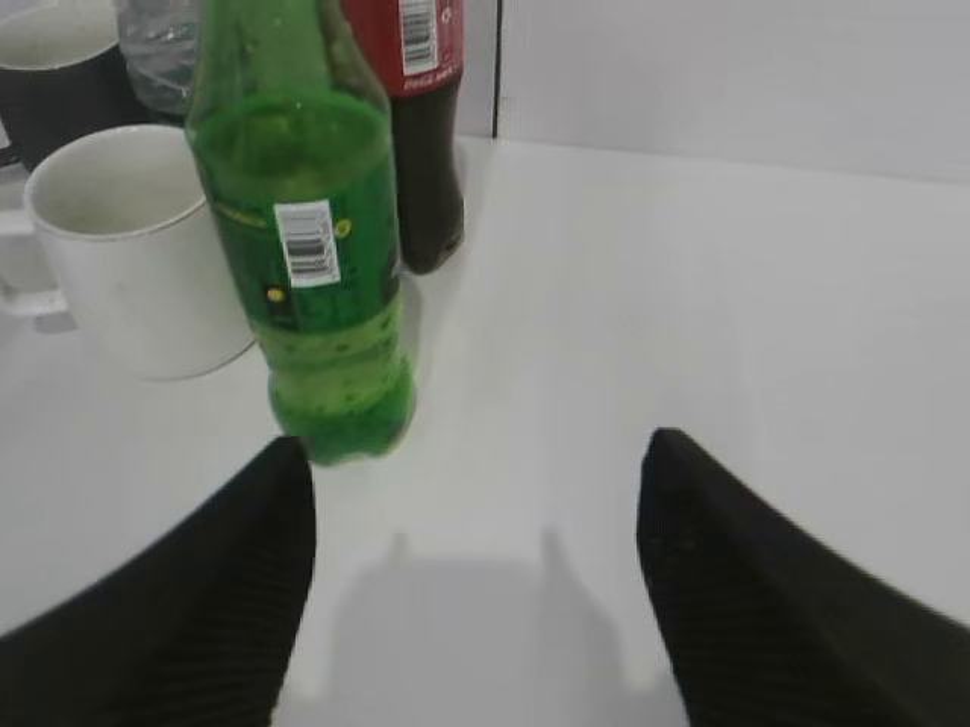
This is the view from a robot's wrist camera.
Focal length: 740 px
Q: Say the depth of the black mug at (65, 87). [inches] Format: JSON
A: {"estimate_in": 16.0}
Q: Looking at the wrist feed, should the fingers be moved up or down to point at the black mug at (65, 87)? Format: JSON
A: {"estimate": "up"}
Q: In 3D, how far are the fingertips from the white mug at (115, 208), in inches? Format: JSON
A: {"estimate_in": 12.1}
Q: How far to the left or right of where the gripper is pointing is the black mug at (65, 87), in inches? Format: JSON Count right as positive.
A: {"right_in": -8.6}
